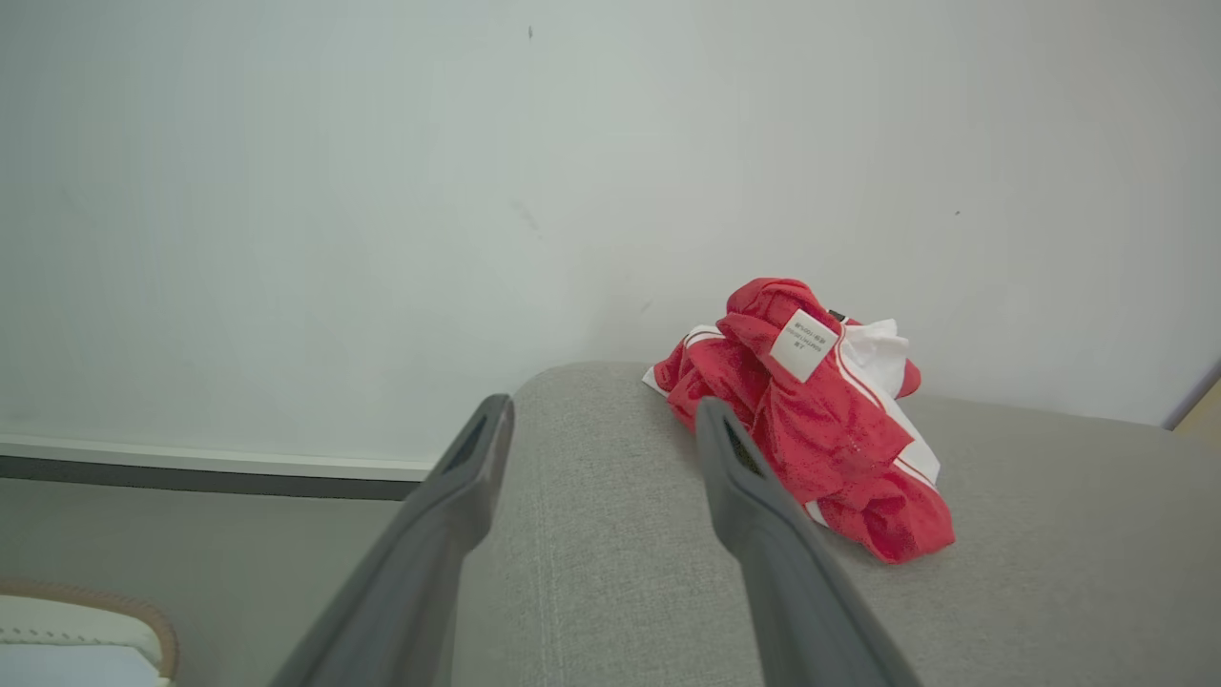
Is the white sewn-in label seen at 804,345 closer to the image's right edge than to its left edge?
yes
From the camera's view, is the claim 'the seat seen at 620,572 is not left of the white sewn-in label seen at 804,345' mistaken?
yes
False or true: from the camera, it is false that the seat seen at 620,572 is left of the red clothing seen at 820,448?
false
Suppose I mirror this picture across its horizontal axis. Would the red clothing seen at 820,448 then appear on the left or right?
right
